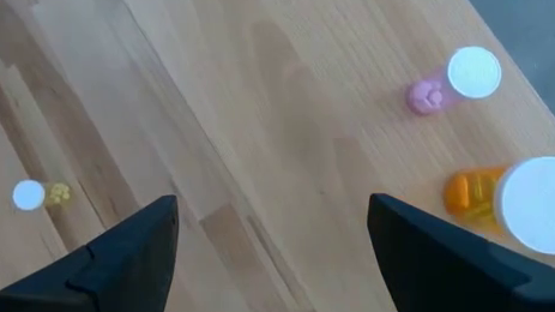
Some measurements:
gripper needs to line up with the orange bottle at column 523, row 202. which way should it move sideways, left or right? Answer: Right.
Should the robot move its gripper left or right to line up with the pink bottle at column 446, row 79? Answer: Right.
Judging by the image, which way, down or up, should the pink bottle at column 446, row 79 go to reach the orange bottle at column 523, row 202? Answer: Down.
